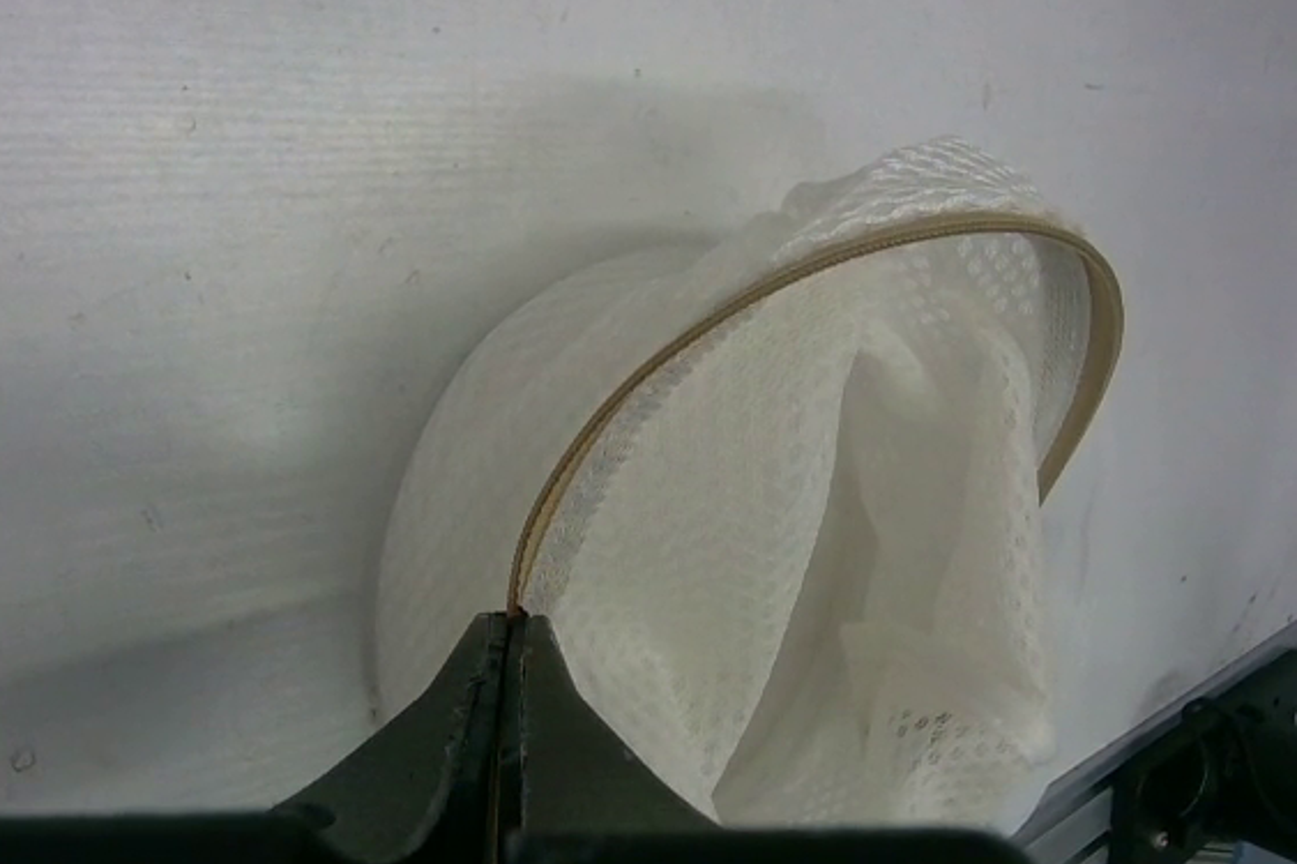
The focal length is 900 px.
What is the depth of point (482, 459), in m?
0.165
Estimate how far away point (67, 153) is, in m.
0.145
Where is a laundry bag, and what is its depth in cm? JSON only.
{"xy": [761, 459], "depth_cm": 17.0}
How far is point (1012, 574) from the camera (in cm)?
18.5
